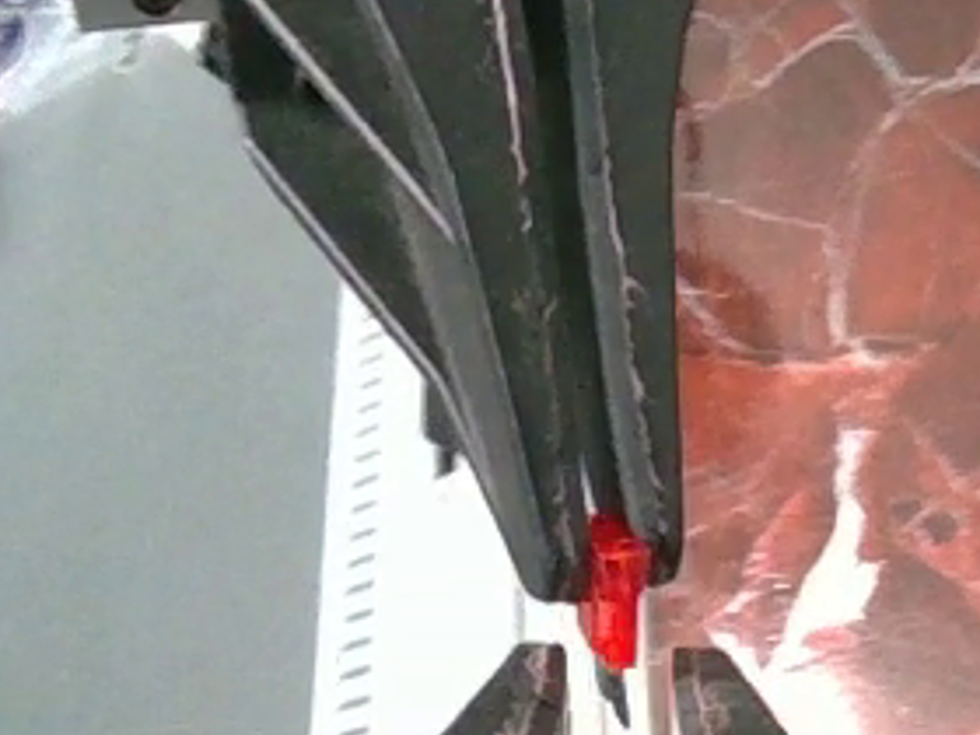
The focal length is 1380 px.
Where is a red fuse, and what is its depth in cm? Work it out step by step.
Pixel: (614, 554)
Edges: (609, 666), (622, 519)
Size in pixels = √((622 − 609)² + (666 − 519)²) = 148 px
Actual size ≈ 1.5 cm
Depth = focal length × actual size / size in pixels = 1380 × 1.5 / 148 = 14.0 cm
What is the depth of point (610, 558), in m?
0.14
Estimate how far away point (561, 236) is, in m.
0.13
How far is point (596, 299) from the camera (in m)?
0.13
